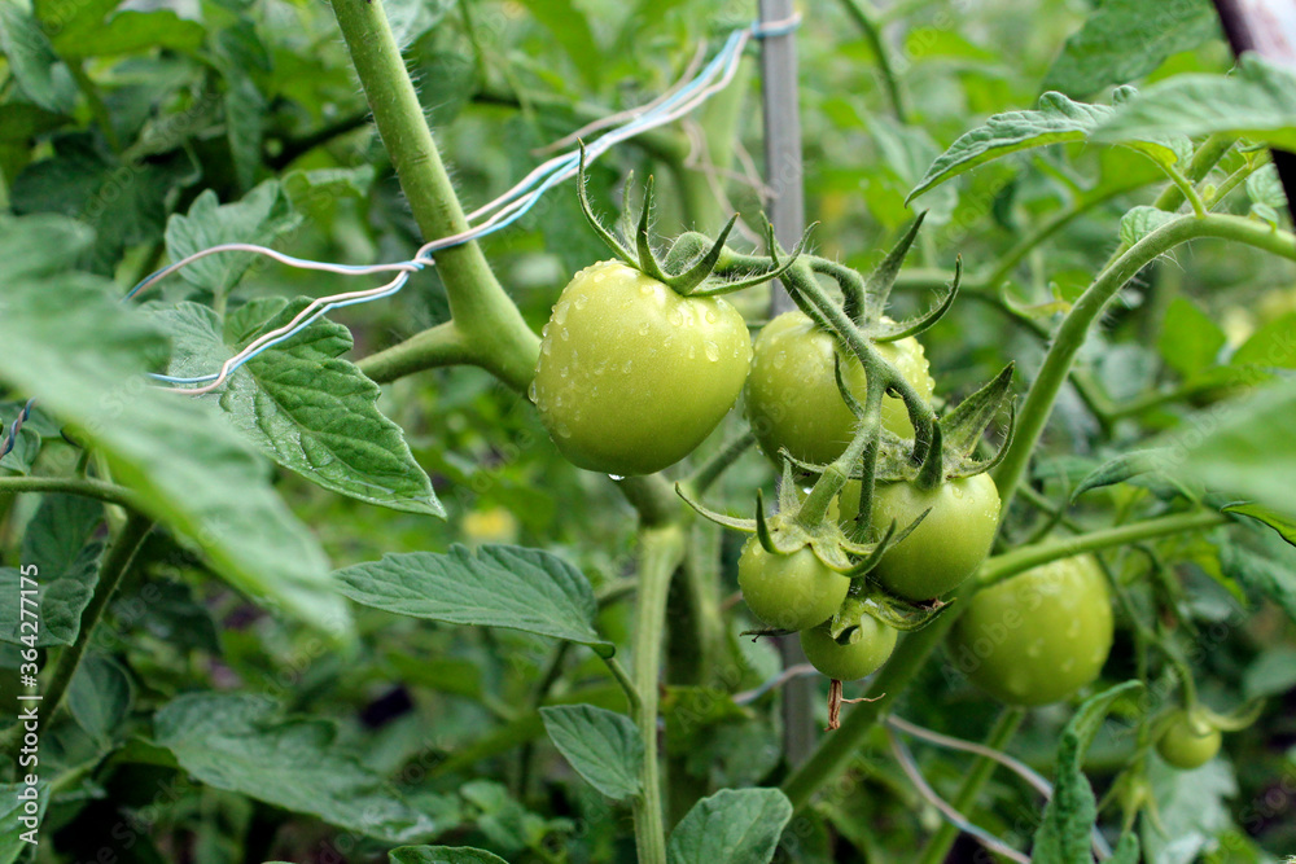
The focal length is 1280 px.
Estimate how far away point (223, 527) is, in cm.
18.5
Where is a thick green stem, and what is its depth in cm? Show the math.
Pixel: (1093, 544)
Endpoints: (976, 575), (1222, 516)
Size in pixels = sqrt((1222 - 976)^2 + (575 - 516)^2) = 253 px
Physical size: about 7.0 cm
Distance from the camera = focal length * physical size / size in pixels = 1280 * 7.0 / 253 = 35.4 cm
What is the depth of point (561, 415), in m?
0.294
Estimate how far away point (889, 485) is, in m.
0.288
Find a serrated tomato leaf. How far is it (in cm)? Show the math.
Pixel: (481, 590)
Endpoints: (336, 574), (592, 605)
Size in pixels = sqrt((592 - 336)^2 + (605 - 574)^2) = 258 px
Physical size: about 6.4 cm
Distance from the camera = focal length * physical size / size in pixels = 1280 * 6.4 / 258 = 31.8 cm
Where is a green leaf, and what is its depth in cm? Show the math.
Pixel: (302, 402)
Endpoints: (180, 303), (442, 513)
Size in pixels = sqrt((442 - 180)^2 + (513 - 303)^2) = 336 px
Physical size: about 7.4 cm
Distance from the camera = focal length * physical size / size in pixels = 1280 * 7.4 / 336 = 28.2 cm
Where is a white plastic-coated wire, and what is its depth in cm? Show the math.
Pixel: (486, 214)
Endpoints: (154, 375), (797, 22)
Size in pixels = sqrt((797 - 154)^2 + (375 - 22)^2) = 734 px
Physical size: about 21.2 cm
Distance from the camera = focal length * physical size / size in pixels = 1280 * 21.2 / 734 = 37.0 cm
